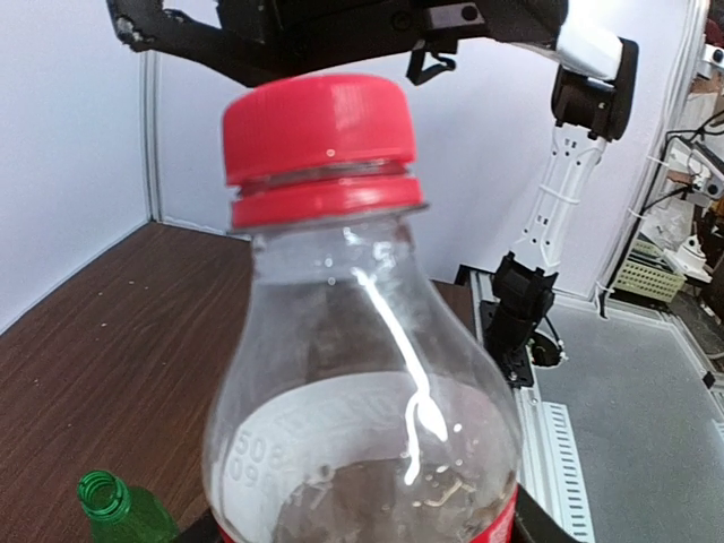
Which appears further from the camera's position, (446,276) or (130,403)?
(446,276)

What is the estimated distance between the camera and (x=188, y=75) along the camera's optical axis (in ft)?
2.079

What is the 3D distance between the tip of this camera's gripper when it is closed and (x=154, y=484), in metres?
0.328

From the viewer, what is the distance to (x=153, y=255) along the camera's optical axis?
63.5 centimetres

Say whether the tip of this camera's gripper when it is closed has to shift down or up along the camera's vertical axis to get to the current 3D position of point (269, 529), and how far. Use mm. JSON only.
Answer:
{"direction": "up", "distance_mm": 18}

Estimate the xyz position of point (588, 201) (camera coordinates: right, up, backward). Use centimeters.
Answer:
(41.1, 15.5, -63.0)

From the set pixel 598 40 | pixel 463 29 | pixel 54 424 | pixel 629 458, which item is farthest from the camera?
pixel 629 458

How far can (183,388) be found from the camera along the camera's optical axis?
40.6 centimetres

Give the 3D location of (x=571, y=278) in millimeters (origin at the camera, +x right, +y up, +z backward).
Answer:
(415, 10, -715)

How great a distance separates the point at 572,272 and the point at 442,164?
0.348 meters

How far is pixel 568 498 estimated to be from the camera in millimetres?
344

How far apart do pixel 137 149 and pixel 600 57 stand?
32.95 inches

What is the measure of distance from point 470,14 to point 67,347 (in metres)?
0.576

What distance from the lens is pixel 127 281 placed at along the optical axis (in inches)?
21.88

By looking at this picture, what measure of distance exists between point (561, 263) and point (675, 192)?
11.31 inches

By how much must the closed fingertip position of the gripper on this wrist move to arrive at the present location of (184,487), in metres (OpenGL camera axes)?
(-0.182, -0.145, -0.210)

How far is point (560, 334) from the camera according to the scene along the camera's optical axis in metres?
0.614

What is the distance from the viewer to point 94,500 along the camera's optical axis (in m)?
0.149

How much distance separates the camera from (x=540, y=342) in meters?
0.580

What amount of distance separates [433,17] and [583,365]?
59.1cm

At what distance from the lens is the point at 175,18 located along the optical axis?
0.072 meters

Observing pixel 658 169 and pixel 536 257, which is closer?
pixel 536 257

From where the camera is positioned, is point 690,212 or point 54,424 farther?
point 690,212

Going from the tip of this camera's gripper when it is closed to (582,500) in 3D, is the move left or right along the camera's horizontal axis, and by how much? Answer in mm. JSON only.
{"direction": "right", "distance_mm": 238}

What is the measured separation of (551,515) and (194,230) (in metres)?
0.791

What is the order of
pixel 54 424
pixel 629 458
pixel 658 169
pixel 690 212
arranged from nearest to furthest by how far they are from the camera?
pixel 54 424 → pixel 629 458 → pixel 658 169 → pixel 690 212

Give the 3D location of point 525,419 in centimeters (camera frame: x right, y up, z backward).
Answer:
(19.9, -17.6, -44.5)
